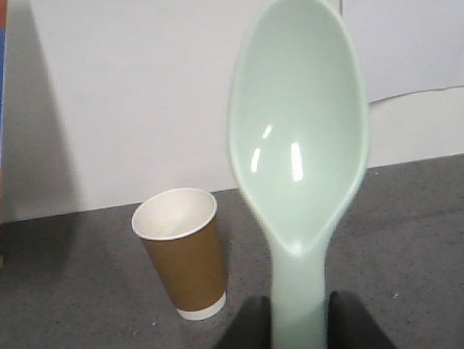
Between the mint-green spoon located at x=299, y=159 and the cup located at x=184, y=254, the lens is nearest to the mint-green spoon.
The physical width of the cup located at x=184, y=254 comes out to 8 centimetres.
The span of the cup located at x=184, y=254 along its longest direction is 15 centimetres.
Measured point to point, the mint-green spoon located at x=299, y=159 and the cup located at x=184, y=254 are 40 centimetres apart.
